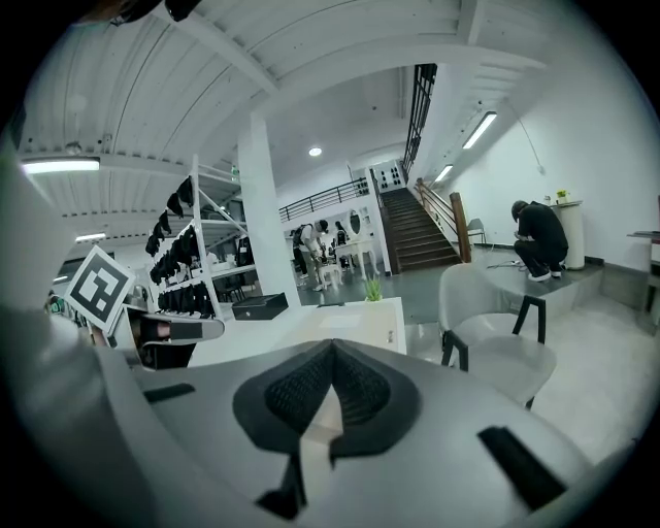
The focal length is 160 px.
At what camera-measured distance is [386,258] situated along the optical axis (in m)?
2.934

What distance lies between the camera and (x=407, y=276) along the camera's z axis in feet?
8.533

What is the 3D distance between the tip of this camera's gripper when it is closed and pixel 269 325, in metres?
0.561

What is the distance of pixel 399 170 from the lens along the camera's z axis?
660.0 centimetres

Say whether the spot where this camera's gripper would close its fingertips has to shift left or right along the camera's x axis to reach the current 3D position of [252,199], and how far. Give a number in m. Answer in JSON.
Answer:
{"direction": "left", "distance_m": 0.744}

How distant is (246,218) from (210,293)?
0.742m

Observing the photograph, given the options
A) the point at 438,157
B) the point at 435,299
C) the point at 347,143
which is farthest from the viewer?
the point at 347,143

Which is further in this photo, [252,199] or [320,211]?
[320,211]

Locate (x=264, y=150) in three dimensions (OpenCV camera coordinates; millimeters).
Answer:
(-738, -1214, 1355)

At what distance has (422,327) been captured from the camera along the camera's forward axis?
4.159 ft

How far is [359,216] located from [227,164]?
20.006 ft

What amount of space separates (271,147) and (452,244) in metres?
7.522

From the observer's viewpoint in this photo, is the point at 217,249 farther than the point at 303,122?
Yes

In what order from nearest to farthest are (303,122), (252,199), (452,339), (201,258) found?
(452,339) → (201,258) → (252,199) → (303,122)

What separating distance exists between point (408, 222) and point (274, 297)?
4.309 metres

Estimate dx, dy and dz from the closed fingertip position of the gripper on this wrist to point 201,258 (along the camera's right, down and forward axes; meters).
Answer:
(-0.962, -0.096, 0.831)

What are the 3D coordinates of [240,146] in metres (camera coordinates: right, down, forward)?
(-0.964, -1.216, 1.242)

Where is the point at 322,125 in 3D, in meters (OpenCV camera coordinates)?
(-0.465, -5.527, 4.963)

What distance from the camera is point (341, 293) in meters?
2.701

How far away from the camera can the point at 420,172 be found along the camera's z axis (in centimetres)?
387.0

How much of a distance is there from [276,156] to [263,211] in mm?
6907

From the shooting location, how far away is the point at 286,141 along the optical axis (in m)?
5.457

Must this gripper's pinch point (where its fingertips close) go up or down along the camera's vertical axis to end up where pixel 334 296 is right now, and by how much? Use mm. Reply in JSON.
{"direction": "down", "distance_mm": 501}

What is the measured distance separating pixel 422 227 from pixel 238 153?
13.320ft

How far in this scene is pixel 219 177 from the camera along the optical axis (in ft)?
3.737

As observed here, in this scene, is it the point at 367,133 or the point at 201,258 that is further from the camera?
the point at 367,133

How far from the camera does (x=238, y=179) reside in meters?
1.330
